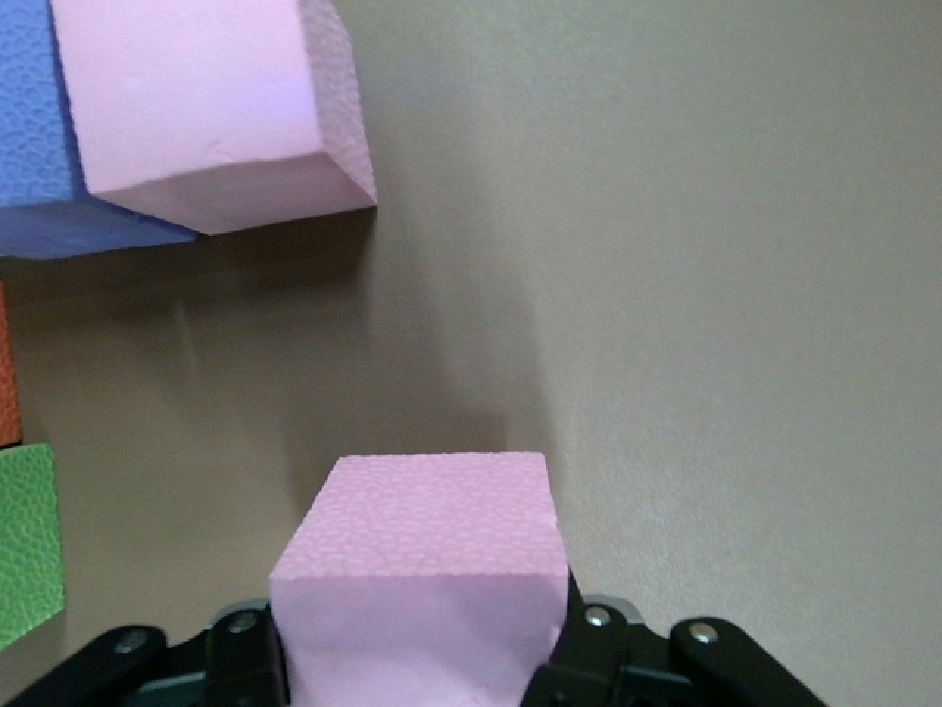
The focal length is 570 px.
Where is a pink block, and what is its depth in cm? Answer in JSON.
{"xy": [420, 578], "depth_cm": 10.6}
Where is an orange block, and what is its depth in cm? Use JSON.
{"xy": [11, 433], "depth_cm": 20.0}
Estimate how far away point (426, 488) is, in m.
0.140
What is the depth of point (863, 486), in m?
0.194
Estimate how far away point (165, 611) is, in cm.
20.6
